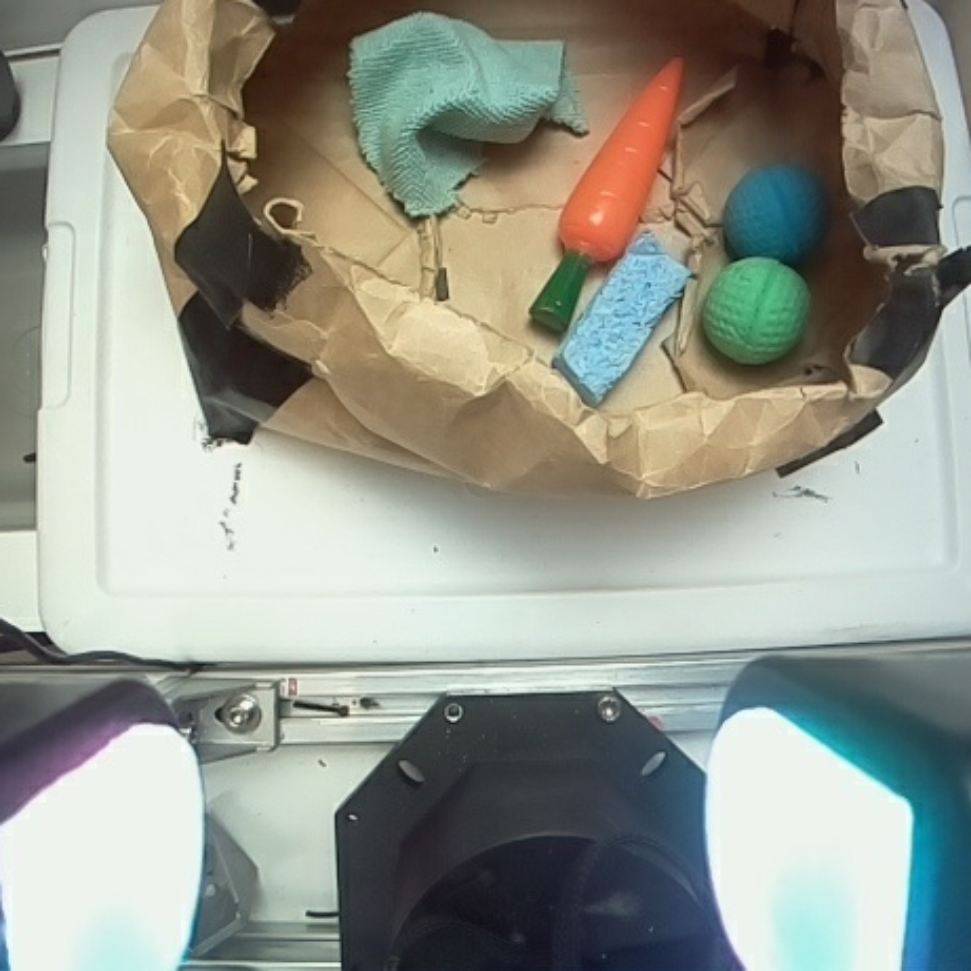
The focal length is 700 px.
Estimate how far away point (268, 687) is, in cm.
29.0
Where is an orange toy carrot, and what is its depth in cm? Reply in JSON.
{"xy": [622, 163], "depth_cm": 28.1}
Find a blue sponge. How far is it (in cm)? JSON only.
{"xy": [622, 314], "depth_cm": 27.8}
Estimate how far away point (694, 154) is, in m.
0.30
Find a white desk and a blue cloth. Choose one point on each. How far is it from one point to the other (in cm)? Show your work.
White desk: at (531, 542), depth ~ 28.7 cm
Blue cloth: at (451, 97), depth ~ 26.0 cm
Difference across the image ~ 17.5 cm
Depth difference = 28.7 - 26.0 = 2.7 cm
Straight-line distance = sqrt(difference across the image**2 + depth difference**2) = sqrt(17.5**2 + 2.7**2) = 17.7 cm
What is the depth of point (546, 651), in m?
0.28
